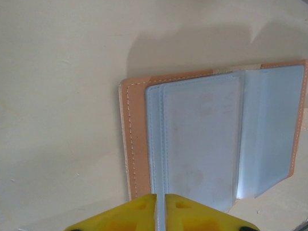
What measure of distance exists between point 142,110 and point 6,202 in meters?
0.07

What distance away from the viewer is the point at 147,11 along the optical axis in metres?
0.11

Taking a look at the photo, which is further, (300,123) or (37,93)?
(300,123)

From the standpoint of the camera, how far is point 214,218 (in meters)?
0.07

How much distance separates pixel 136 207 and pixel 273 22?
15.0 cm

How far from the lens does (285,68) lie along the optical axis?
156mm

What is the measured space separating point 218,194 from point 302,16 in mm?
146

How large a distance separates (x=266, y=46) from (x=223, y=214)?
0.13m

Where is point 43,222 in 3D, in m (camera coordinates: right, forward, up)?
(-0.053, 0.106, -0.051)

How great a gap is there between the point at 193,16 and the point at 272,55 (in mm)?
76

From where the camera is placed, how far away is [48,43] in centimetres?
9.1

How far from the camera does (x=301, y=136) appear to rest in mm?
205

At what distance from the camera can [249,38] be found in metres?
0.14

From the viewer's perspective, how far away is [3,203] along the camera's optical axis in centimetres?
9.6

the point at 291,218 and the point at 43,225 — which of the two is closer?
the point at 43,225

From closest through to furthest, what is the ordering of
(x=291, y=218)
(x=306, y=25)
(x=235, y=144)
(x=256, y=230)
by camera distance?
(x=256, y=230), (x=235, y=144), (x=306, y=25), (x=291, y=218)

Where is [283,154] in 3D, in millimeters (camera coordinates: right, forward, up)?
(105, 178, -31)

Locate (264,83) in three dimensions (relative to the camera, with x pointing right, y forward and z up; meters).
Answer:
(0.073, 0.147, 0.021)

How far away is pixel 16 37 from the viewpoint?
0.09 m

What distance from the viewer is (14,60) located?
0.284 feet

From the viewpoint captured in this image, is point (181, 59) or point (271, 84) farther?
point (271, 84)

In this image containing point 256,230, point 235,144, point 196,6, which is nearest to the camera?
point 256,230

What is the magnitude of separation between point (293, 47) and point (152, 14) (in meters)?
0.12
